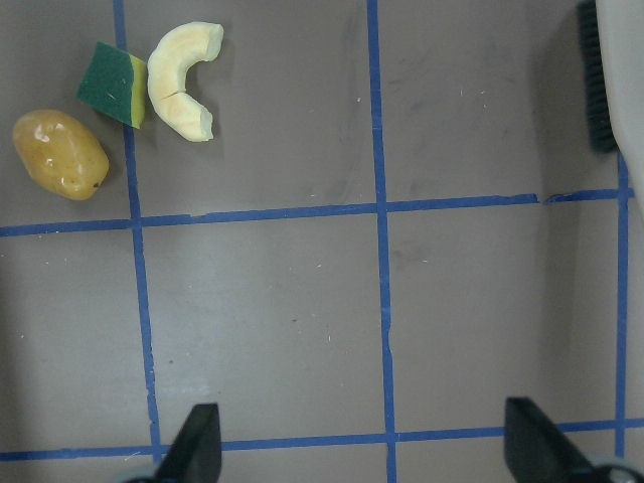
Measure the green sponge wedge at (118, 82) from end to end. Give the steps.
True size ≈ 5.7 cm
Edges: (106, 113), (130, 55)
Apparent size = √((130 − 106)² + (113 − 55)²) = 63 px
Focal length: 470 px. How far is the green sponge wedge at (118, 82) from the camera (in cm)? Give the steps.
Depth = focal length × true size / apparent size = 470 × 5.7 / 63 = 42.5 cm
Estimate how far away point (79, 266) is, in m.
0.469
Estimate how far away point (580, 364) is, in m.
0.474
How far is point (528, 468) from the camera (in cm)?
12.8
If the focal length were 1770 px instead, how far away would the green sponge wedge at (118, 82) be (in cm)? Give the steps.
Depth = focal length × true size / apparent size = 1770 × 5.7 / 63 = 160.1 cm
